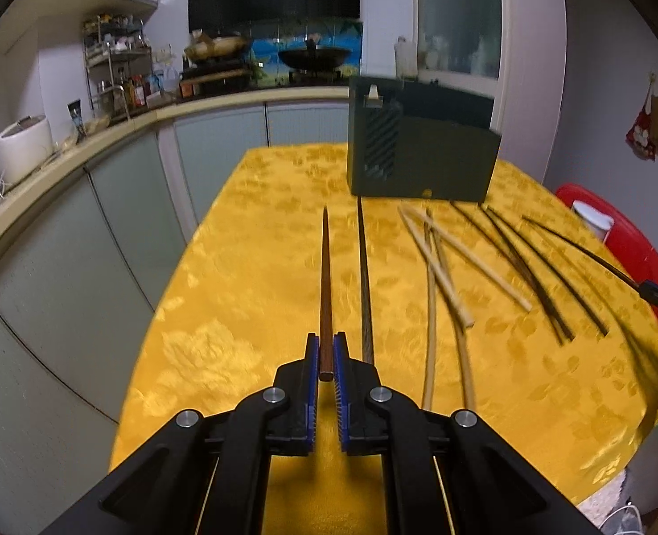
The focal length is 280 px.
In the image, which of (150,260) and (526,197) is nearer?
(526,197)

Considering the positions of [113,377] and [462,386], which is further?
[113,377]

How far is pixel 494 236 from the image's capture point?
11.74 inches

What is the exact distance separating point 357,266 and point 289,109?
851 millimetres

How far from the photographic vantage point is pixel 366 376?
0.280 ft

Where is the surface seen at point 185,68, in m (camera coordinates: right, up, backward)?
(-0.754, 1.071, -1.025)

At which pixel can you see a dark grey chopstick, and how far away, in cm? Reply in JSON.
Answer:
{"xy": [365, 282], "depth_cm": 23.2}

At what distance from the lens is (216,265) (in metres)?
0.251

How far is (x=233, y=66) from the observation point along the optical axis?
82.2cm

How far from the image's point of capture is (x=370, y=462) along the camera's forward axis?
12.3 cm

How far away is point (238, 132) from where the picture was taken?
2.916ft

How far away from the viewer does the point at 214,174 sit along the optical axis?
0.987m

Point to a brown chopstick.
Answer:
(325, 287)

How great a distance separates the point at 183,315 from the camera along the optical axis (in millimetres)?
201

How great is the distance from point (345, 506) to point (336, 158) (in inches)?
19.71

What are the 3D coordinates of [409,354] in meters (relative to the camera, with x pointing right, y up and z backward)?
(0.057, -0.060, -0.179)

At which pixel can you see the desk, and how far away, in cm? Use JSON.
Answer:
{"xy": [243, 265], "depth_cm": 25.1}

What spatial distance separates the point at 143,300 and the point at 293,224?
76.4 centimetres

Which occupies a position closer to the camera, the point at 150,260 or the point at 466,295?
the point at 466,295

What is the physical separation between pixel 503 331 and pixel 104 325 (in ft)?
2.711

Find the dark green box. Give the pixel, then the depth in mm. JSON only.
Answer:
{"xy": [421, 158], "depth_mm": 318}
